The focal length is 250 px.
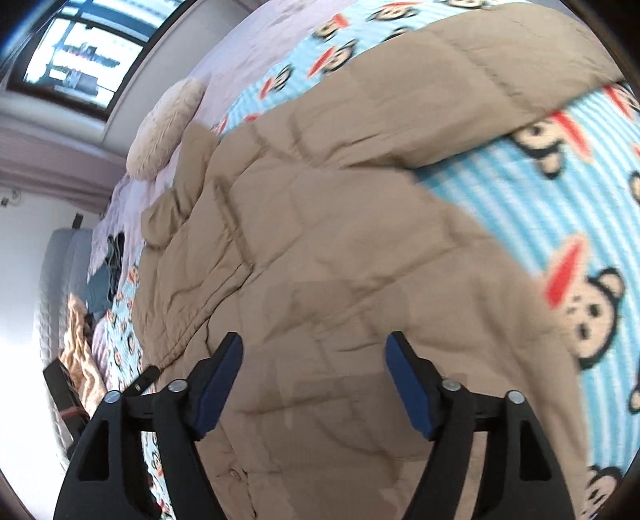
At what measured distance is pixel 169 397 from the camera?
64 mm

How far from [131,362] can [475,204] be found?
80.5 centimetres

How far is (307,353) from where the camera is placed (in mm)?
164

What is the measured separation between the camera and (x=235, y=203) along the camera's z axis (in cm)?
25.6

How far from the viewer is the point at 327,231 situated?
0.170m

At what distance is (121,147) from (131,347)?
1736mm

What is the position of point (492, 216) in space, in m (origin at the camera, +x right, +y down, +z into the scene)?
(0.115, -0.037, 0.125)

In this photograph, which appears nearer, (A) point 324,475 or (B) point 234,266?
(A) point 324,475

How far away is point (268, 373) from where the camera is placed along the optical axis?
17.8 cm

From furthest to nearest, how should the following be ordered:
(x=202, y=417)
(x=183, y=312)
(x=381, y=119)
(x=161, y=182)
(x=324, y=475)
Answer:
1. (x=161, y=182)
2. (x=183, y=312)
3. (x=381, y=119)
4. (x=324, y=475)
5. (x=202, y=417)

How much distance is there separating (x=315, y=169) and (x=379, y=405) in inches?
7.04

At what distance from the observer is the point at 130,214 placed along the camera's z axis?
29.84 inches

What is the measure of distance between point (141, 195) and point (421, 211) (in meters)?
0.920

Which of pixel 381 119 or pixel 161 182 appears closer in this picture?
pixel 381 119

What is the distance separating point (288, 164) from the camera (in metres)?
0.215

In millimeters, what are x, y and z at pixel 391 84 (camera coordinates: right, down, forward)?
(64, -157, 153)

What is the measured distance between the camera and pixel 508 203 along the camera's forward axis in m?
0.116

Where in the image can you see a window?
[76, 52]
